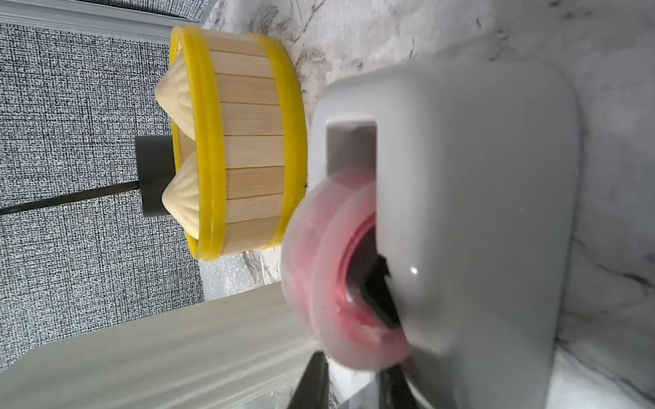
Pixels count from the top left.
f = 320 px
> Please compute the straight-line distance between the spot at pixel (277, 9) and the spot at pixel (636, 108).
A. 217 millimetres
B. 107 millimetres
A. 217 millimetres
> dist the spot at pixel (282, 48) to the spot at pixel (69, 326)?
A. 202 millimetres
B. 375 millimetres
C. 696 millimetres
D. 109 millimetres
C. 696 millimetres
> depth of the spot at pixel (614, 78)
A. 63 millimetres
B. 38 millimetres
A. 63 millimetres
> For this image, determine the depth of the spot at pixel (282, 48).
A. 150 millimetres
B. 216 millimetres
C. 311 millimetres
B. 216 millimetres
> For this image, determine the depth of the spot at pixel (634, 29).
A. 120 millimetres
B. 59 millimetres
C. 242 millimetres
B. 59 millimetres
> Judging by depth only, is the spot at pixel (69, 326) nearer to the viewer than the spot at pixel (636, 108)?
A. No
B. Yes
A. No
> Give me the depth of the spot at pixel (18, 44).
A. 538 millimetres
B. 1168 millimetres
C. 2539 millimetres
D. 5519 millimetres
A. 538 millimetres
